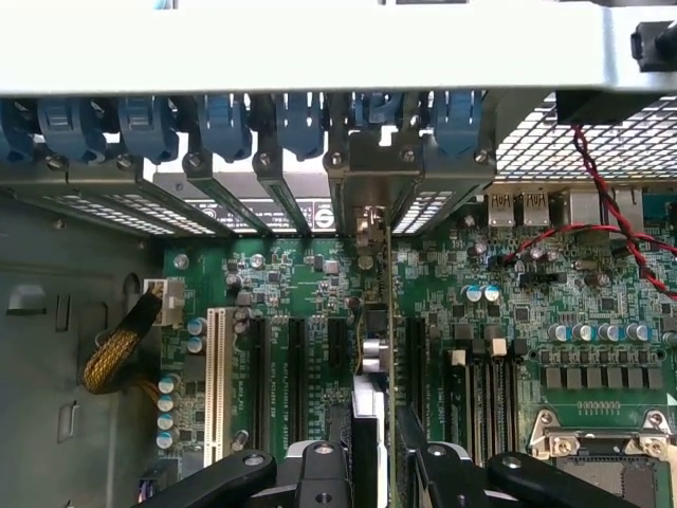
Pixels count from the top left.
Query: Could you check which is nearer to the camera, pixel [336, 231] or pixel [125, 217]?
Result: pixel [125, 217]
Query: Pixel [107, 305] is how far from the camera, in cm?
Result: approx. 18.8 cm
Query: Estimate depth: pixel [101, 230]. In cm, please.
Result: approx. 18.3 cm
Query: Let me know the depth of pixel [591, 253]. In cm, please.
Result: approx. 22.3 cm
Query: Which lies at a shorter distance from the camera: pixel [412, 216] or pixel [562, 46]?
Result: pixel [562, 46]
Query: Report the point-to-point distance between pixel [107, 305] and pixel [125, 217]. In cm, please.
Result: approx. 4.6 cm
